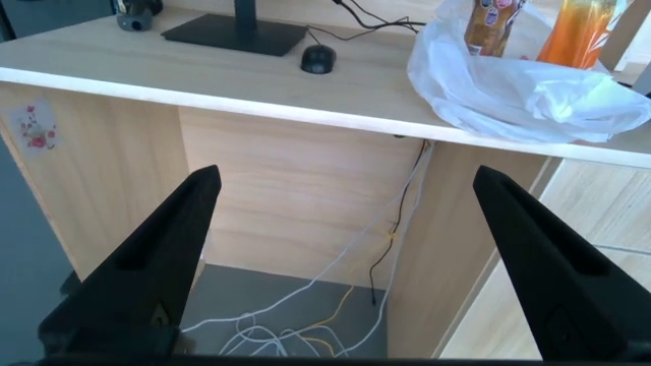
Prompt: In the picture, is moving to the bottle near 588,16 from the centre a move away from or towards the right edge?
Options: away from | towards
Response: towards

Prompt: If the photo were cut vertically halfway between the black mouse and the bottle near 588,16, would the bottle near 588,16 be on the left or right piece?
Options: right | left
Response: right

